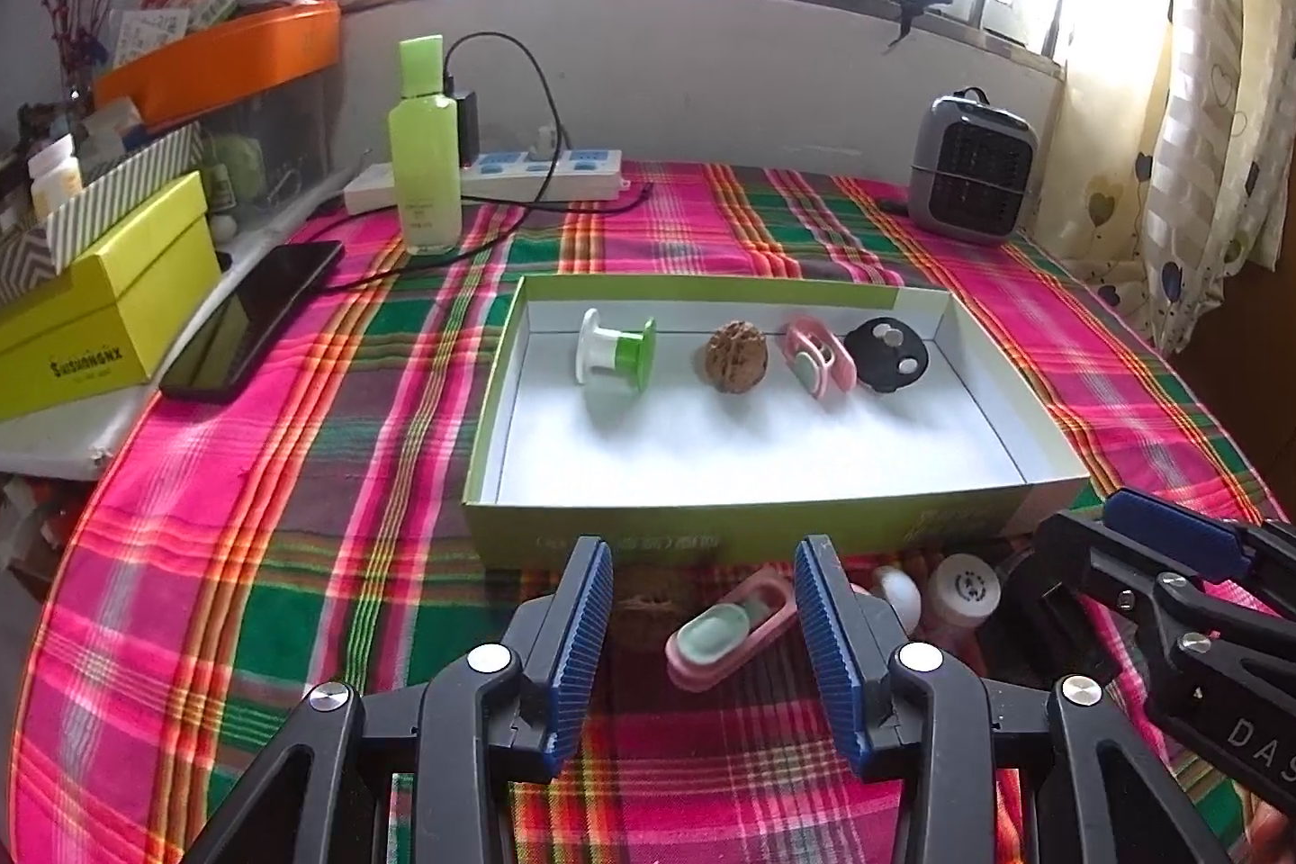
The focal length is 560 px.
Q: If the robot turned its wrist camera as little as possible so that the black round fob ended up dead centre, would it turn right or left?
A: right
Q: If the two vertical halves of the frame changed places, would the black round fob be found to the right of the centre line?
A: no
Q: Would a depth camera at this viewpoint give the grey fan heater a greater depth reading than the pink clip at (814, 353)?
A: yes
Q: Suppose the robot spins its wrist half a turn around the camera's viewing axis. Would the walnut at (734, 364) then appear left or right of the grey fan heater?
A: right
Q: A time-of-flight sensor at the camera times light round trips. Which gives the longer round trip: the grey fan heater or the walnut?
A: the grey fan heater
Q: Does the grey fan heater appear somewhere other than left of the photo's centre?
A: yes
